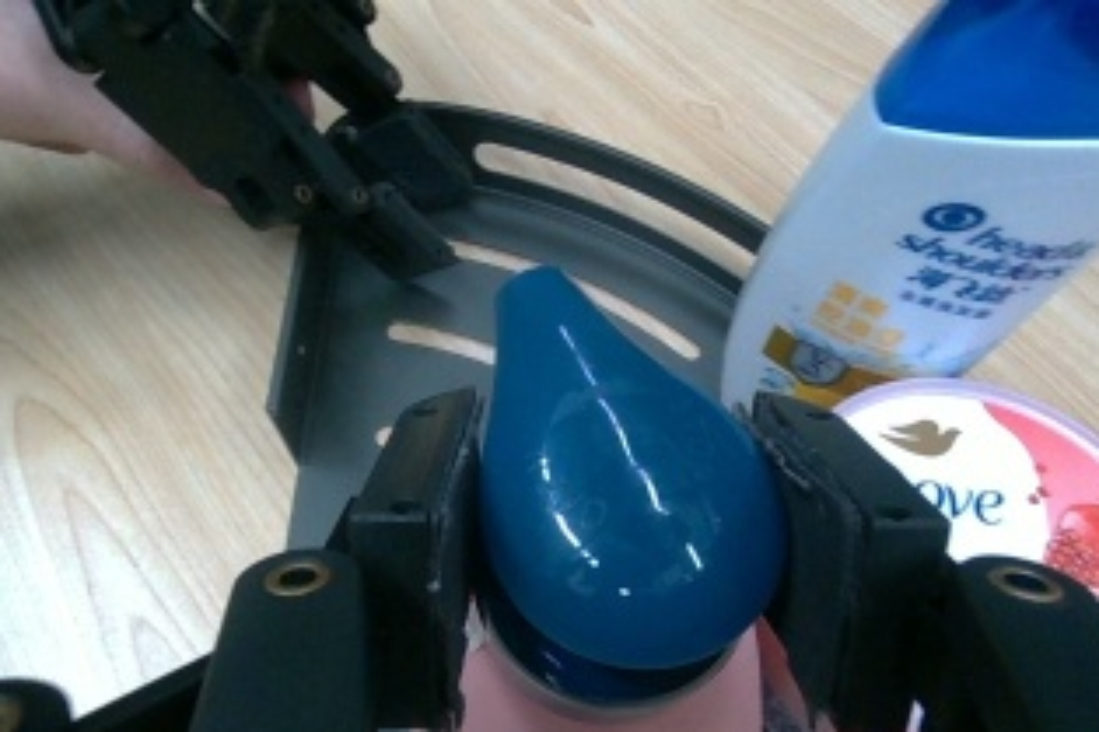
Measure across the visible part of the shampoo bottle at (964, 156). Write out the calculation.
Actual span ≈ 5.4 cm
Edge pixels: (885, 67), (1068, 274)
Apparent span = sqrt((1068 - 885)^2 + (274 - 67)^2) = 276 px
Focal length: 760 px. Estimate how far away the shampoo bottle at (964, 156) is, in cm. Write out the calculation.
Distance = focal length * actual span / apparent span = 760 * 5.4 / 276 = 14.9 cm
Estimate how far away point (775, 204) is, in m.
0.303
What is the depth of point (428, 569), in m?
0.076
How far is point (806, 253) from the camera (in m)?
0.168
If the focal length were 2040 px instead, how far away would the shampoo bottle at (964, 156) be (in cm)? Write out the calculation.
Distance = focal length * actual span / apparent span = 2040 * 5.4 / 276 = 39.9 cm
